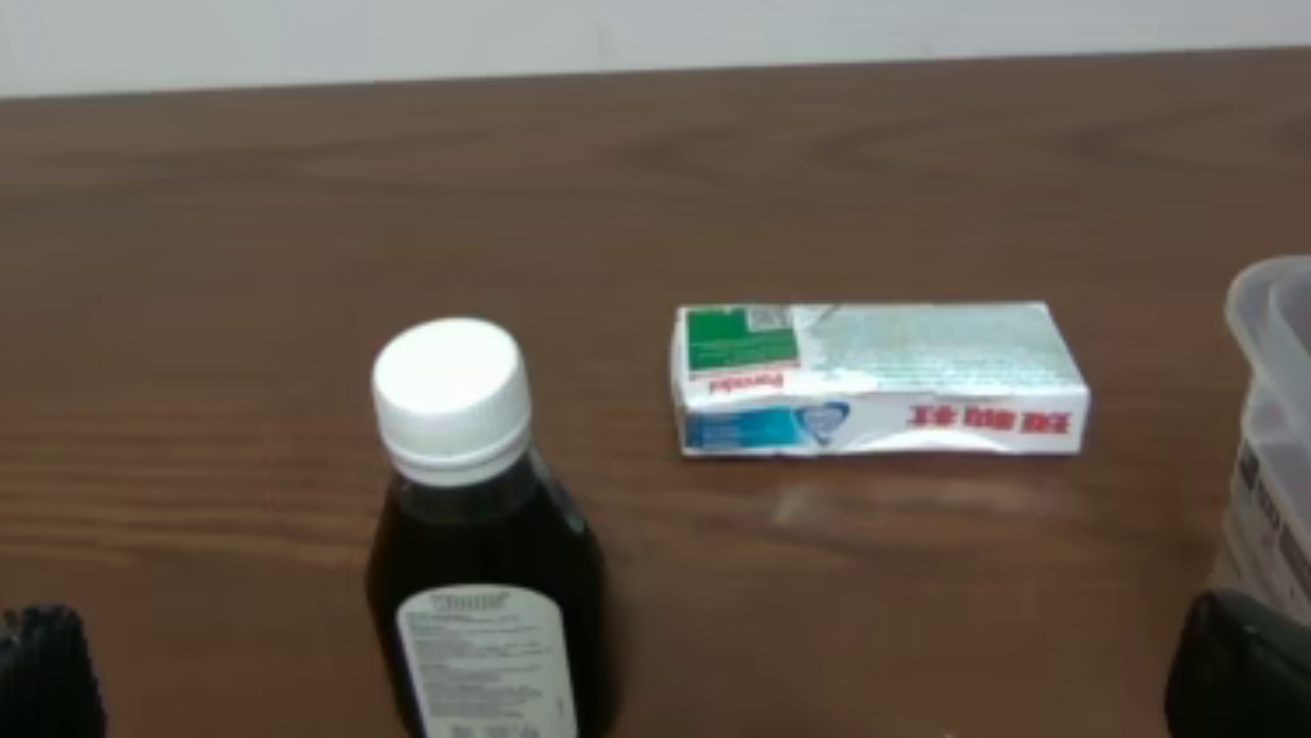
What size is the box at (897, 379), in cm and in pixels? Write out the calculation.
Physical span ≈ 11.9 cm
Opposite edges: (672, 379), (1082, 379)
Span in the image = 1082 - 672 = 410 px
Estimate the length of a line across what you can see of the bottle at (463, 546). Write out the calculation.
Physical span ≈ 4.7 cm
Opposite edges: (371, 554), (591, 535)
Span in the image = √((591 - 371)² + (554 - 535)²) = 221 px
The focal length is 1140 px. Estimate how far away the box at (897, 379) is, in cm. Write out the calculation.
Distance from the camera = focal length · physical span / span in the image = 1140 · 11.9 / 410 = 33.1 cm
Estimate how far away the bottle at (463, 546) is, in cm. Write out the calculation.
Distance from the camera = focal length · physical span / span in the image = 1140 · 4.7 / 221 = 24.2 cm
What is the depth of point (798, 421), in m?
0.338
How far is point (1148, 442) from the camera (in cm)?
34.5
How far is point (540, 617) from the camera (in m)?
0.240
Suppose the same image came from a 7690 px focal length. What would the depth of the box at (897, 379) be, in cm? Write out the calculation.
Distance from the camera = focal length · physical span / span in the image = 7690 · 11.9 / 410 = 223.2 cm
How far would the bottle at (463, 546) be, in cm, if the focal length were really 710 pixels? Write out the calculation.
Distance from the camera = focal length · physical span / span in the image = 710 · 4.7 / 221 = 15.1 cm
